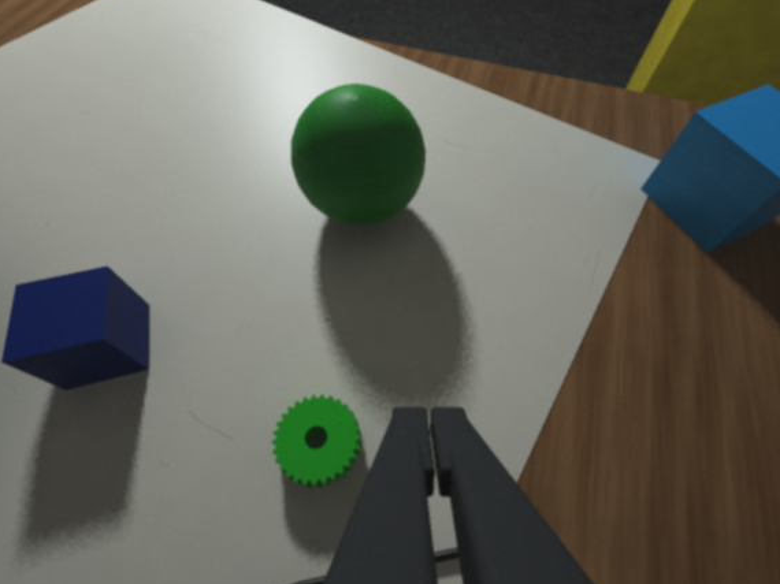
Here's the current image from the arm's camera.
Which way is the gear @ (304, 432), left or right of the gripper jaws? left
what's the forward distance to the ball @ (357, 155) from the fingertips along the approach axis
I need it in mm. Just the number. 88
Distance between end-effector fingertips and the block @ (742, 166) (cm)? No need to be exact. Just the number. 20
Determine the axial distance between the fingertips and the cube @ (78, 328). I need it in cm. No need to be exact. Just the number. 5
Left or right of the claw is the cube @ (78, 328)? left
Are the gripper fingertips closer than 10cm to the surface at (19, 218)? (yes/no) No
